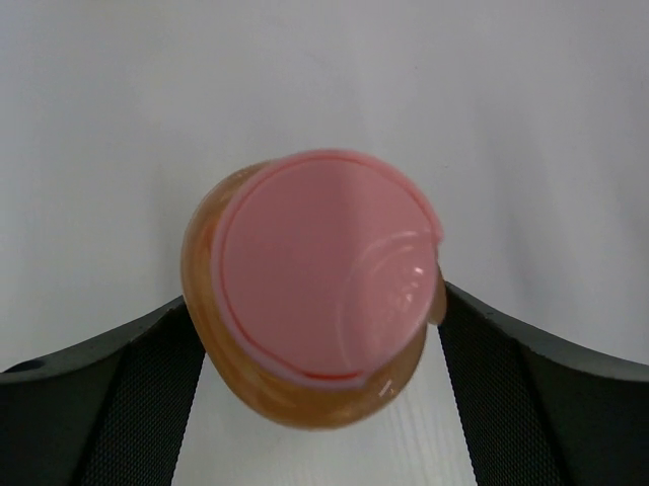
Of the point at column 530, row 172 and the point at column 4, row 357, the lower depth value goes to the point at column 4, row 357.
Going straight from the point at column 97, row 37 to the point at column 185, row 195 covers 5.0 inches.
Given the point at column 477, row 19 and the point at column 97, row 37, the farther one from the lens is the point at column 477, row 19.
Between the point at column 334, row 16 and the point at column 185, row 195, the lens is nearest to the point at column 185, row 195.
